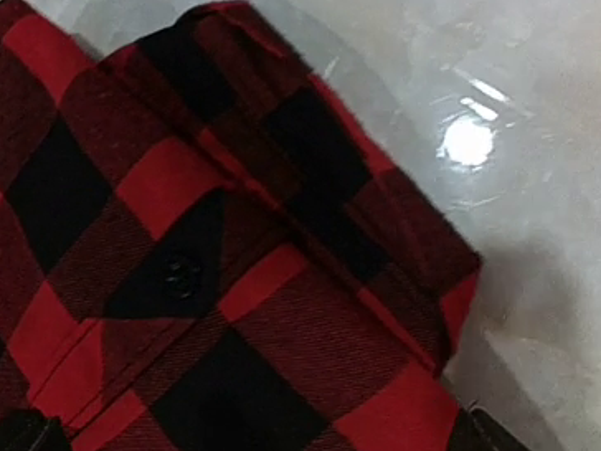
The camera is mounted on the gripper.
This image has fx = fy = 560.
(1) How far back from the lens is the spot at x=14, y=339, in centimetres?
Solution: It's roughly 17.8 cm from the lens.
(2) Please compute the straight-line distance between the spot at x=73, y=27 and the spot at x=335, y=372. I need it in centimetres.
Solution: They're about 18.6 cm apart.
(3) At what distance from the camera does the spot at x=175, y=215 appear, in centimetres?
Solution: Looks like 15.8 cm.
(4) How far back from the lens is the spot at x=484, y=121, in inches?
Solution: Roughly 6.8 in.
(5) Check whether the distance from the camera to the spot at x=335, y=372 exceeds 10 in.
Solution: no
